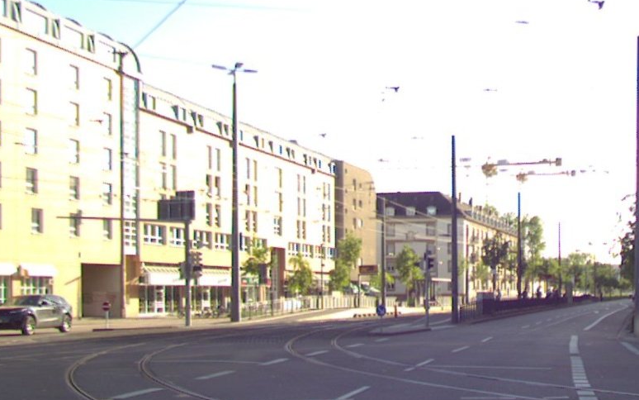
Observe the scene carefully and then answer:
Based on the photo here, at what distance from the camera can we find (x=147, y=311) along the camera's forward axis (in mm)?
75957

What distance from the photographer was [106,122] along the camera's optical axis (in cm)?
7127

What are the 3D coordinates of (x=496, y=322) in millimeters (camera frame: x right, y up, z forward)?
(12324, -8262, 55776)

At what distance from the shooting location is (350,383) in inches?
583

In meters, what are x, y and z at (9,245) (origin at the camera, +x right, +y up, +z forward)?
(-21.20, -3.26, 60.65)

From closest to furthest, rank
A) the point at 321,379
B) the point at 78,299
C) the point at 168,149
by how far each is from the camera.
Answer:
the point at 321,379 → the point at 78,299 → the point at 168,149

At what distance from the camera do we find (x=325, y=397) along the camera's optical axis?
12322 millimetres

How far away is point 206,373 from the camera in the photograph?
18.1 m

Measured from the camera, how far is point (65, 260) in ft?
215

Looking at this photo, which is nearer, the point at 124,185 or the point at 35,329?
the point at 35,329

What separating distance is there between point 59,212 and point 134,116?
509 inches

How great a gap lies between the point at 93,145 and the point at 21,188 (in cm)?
856

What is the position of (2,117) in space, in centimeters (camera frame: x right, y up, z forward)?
(-2149, 529, 6109)

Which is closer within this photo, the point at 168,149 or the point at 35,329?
the point at 35,329

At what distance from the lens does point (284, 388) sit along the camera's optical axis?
14.0m

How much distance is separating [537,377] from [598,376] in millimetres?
1193

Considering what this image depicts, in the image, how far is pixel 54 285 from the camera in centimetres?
6419

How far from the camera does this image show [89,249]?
68.1 m

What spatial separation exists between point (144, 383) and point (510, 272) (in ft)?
187

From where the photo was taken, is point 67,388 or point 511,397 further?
point 67,388

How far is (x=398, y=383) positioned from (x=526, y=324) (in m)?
57.3

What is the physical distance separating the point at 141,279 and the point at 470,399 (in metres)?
66.3

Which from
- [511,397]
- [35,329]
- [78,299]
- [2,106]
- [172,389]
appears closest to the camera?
[511,397]
